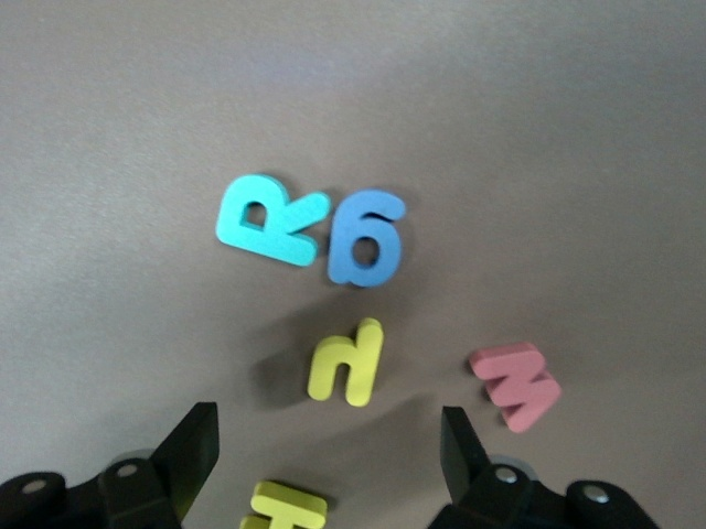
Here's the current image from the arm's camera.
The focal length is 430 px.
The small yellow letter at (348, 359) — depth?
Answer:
approximately 15.5 cm
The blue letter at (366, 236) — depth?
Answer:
approximately 14.3 cm
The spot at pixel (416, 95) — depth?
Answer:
approximately 13.6 cm
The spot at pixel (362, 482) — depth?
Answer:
approximately 18.0 cm
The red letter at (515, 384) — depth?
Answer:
approximately 15.8 cm
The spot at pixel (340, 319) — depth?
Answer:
approximately 15.8 cm
